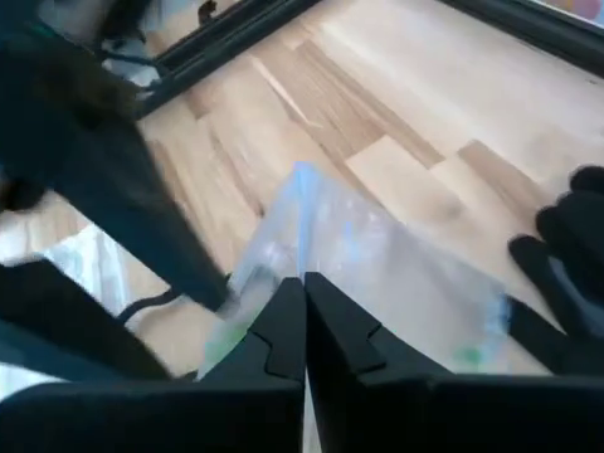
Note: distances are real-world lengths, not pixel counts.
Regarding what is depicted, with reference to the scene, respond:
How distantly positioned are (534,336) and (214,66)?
41.6 centimetres

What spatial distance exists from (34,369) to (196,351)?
0.644 feet

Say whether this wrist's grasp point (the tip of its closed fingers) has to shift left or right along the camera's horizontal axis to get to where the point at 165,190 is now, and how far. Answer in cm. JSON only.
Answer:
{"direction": "left", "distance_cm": 4.2}

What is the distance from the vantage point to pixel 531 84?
334 millimetres

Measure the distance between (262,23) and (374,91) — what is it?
0.19m

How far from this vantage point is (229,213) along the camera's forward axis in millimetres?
355

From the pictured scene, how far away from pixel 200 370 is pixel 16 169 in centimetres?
22.7

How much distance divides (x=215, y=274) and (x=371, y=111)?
0.30 meters

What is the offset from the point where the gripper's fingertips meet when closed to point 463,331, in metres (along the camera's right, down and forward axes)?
(0.096, 0.044, 0.143)

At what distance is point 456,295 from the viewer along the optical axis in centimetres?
26.6

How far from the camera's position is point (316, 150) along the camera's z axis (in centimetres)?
36.5

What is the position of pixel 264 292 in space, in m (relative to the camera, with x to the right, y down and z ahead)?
(-0.028, 0.048, 0.298)

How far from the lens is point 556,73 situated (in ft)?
1.09

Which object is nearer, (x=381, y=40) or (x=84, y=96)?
(x=84, y=96)

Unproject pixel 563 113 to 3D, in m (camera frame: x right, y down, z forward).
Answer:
(0.188, -0.081, 0.313)

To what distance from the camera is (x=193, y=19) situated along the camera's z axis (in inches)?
21.83

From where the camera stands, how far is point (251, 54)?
18.65 inches

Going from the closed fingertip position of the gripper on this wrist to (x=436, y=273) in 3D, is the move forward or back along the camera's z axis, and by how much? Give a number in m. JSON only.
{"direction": "forward", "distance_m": 0.167}

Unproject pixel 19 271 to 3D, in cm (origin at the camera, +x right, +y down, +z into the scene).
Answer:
(-9.4, 1.5, 12.7)

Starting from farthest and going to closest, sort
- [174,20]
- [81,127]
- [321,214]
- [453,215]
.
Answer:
[174,20]
[321,214]
[453,215]
[81,127]

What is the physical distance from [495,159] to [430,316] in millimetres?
129

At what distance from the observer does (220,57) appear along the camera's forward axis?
47.4 centimetres

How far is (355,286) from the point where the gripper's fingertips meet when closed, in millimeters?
179

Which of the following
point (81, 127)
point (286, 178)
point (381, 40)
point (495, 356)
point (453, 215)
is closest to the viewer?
point (81, 127)

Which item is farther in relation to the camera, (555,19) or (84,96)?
(555,19)

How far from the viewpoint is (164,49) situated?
1.647 ft

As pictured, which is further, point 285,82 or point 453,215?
point 285,82
